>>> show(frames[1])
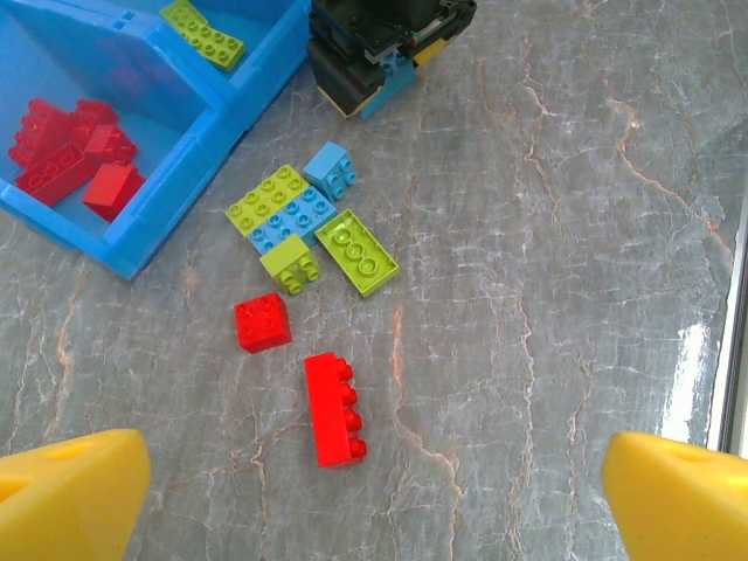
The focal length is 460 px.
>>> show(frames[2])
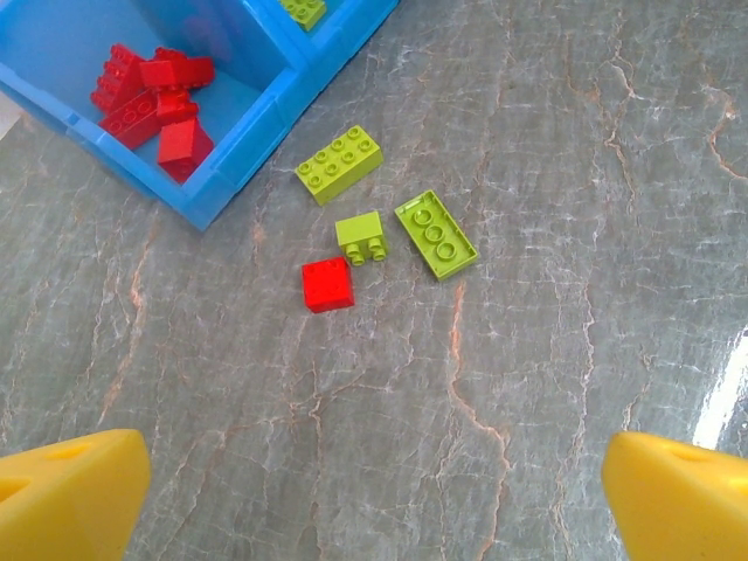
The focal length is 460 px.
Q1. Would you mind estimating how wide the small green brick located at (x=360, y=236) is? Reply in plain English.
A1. To grasp the small green brick located at (x=360, y=236), the gripper must open about 1.2 in.

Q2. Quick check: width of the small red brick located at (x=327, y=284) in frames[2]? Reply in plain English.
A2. The physical width of the small red brick located at (x=327, y=284) in frames[2] comes out to 1.4 in.

